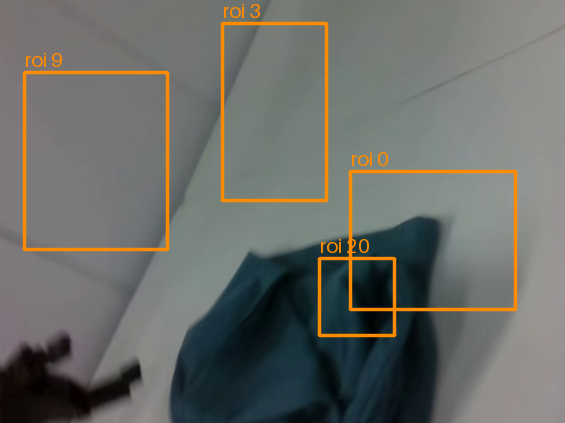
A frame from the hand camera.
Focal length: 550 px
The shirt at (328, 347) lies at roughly 35.7 cm from the camera.
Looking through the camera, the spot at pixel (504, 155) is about 36.8 cm away.
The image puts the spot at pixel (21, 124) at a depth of 85.9 cm.
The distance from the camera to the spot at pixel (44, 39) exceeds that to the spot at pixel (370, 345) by 57.5 cm.
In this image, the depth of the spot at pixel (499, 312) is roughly 31.0 cm.
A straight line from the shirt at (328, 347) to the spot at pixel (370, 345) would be 4.3 cm long.
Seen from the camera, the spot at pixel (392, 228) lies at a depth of 42.6 cm.
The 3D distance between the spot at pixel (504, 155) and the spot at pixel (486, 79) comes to 8.4 cm.
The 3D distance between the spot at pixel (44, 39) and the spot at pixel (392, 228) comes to 71.9 cm.
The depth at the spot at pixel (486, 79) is 42.2 cm.
